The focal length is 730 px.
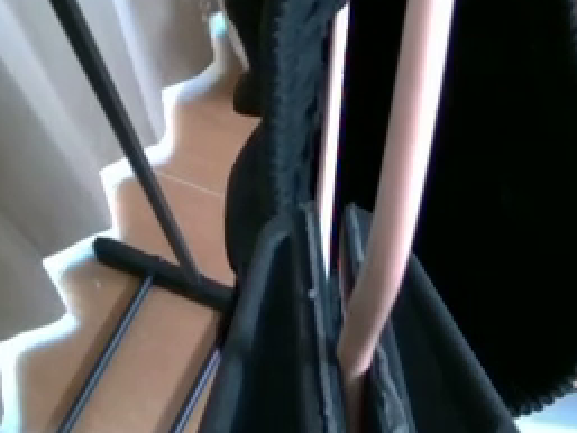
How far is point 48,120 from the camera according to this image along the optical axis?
104.8 cm

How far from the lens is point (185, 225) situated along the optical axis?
1.296 metres

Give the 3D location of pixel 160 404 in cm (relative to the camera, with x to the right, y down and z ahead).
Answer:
(-20.4, 30.0, 113.9)

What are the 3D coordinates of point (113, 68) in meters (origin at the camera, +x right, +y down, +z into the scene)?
(-0.270, -0.226, 1.136)

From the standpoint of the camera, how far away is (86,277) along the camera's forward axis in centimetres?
125.8

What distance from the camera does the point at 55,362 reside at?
1.187 metres

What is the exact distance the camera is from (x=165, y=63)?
52.36 inches

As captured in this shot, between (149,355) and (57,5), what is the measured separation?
2.274 ft

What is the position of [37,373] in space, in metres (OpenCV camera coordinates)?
(-0.415, 0.260, 1.181)

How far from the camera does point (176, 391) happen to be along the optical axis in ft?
3.764

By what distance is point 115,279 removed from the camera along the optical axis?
125.2 centimetres

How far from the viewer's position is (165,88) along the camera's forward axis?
1.383m

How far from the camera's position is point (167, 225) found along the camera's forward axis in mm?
996

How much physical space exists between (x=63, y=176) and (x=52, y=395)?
0.357 m
